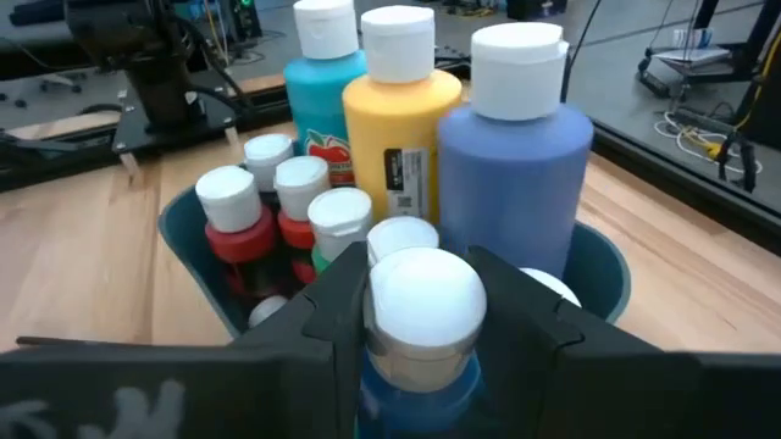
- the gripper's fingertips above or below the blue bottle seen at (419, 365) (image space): Above.
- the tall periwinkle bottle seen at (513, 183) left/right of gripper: Right.
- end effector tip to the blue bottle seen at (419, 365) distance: 3 centimetres.
